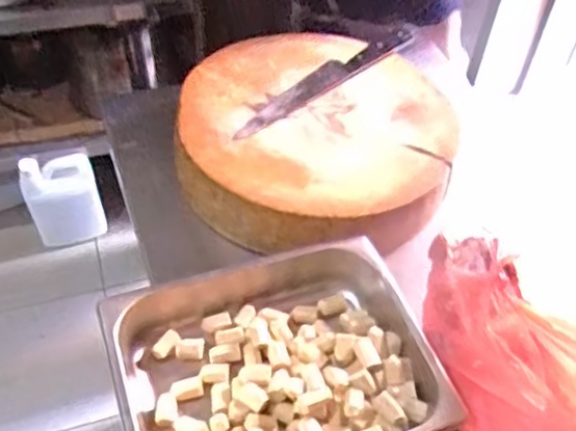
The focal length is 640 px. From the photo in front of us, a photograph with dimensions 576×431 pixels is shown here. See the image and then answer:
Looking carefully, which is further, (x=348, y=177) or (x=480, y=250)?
(x=348, y=177)

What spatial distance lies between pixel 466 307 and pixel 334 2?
69.6 cm

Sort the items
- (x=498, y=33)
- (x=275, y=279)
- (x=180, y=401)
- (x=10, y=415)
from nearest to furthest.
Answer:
1. (x=180, y=401)
2. (x=275, y=279)
3. (x=10, y=415)
4. (x=498, y=33)

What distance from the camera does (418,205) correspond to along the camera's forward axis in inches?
31.66

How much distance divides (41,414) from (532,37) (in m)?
1.94

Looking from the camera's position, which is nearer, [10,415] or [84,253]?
[10,415]

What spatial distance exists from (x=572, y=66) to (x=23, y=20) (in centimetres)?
180.2

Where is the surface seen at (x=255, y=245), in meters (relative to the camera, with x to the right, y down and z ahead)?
(-0.041, 0.039, 0.820)

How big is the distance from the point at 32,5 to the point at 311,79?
32.84 inches

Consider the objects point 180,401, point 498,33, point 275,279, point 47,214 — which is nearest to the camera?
point 180,401

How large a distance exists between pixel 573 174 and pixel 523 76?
0.41 meters

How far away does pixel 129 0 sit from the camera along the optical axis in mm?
1526

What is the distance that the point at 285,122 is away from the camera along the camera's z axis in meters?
0.87

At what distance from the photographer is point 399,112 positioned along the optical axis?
895mm

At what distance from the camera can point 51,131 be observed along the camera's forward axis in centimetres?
171.0

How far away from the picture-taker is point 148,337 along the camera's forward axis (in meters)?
0.72

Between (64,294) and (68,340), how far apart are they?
0.592ft

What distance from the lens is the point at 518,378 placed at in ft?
2.08

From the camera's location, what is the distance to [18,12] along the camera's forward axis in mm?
1399

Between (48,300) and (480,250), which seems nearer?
(480,250)

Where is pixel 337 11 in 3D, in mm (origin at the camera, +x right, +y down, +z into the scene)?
(91, -371, 1184)

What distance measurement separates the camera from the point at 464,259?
28.10 inches

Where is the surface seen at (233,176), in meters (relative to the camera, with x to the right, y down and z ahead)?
(-0.067, -0.048, 0.801)
